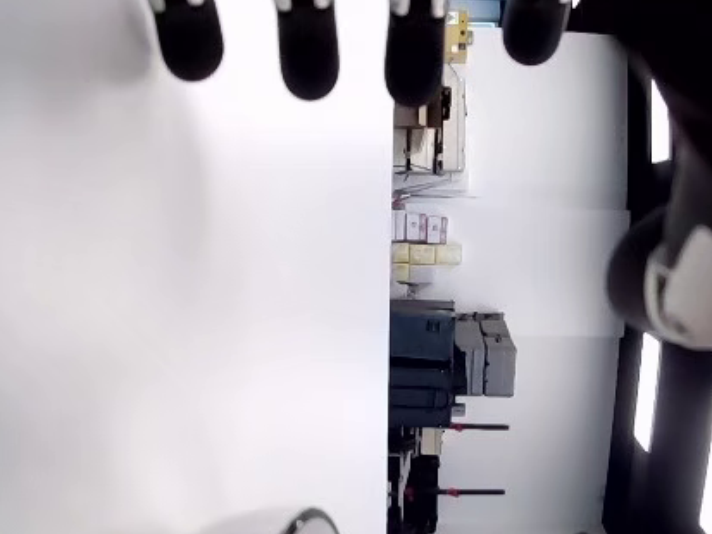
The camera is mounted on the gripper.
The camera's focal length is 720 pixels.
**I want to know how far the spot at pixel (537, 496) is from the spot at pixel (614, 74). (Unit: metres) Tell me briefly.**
approx 2.62m

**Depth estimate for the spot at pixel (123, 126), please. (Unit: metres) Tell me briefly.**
0.12m.

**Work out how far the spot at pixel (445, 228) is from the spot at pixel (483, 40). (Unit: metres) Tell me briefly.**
1.13m or so.

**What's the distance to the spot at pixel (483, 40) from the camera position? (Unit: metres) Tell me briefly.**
About 3.99m.

